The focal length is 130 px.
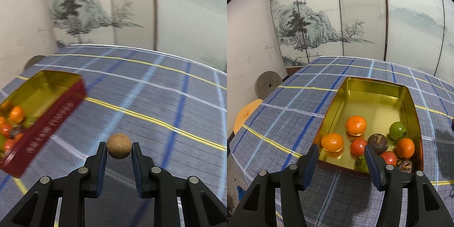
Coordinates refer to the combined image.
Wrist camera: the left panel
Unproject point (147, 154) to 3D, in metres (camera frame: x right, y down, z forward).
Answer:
(0.048, 0.058, 0.168)

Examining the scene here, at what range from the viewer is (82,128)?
215mm

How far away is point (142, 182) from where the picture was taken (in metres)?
0.069

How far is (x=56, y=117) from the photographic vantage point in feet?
0.687

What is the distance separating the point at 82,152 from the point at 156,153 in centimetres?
10.8

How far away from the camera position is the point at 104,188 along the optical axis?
5.60 inches

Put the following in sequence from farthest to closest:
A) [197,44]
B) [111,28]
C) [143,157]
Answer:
[111,28] > [197,44] > [143,157]

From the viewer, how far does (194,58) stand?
2.003 ft

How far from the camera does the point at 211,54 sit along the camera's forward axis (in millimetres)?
522

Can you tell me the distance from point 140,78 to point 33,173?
0.310 metres

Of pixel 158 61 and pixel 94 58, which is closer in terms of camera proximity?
pixel 158 61

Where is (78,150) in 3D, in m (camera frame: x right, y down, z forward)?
(-0.054, 0.057, 0.185)

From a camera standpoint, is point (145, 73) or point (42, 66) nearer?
point (145, 73)

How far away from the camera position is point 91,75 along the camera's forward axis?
342mm

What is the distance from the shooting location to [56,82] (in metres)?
0.312

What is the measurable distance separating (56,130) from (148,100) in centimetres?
18.6

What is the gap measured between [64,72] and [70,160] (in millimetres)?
198
